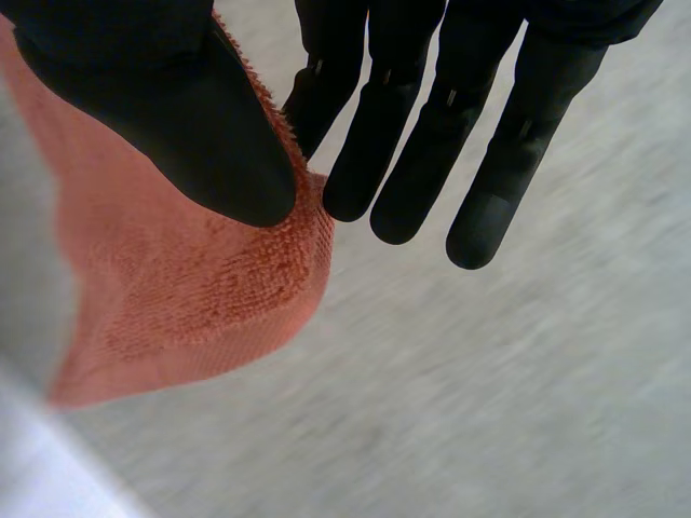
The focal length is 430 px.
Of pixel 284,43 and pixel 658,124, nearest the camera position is pixel 284,43.
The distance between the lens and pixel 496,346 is 22.9 inches.
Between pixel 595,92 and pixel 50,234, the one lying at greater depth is pixel 595,92.
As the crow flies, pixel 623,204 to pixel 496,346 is 11.0 inches.
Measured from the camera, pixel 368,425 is 21.9 inches away.
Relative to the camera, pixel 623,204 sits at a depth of 23.9 inches.
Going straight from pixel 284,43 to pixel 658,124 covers 21.3 inches.
